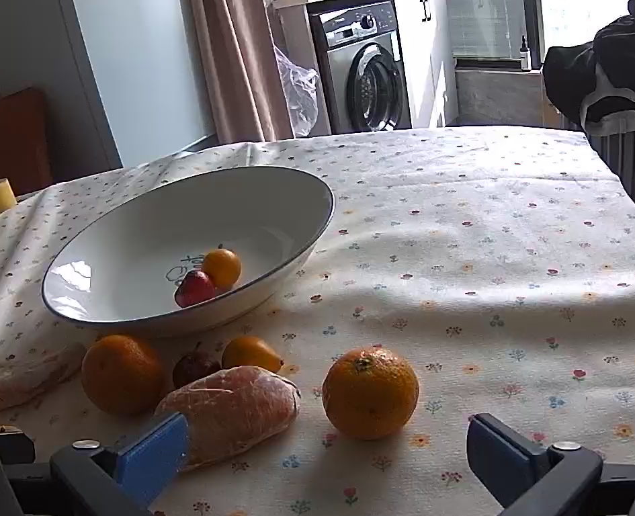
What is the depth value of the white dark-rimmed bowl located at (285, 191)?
Somewhere near 0.372 metres.
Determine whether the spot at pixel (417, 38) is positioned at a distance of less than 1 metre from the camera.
No.
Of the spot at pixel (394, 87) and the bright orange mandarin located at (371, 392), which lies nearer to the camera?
The closer one is the bright orange mandarin located at (371, 392).
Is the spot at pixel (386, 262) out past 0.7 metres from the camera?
No.
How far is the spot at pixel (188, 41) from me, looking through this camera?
1.202 metres.
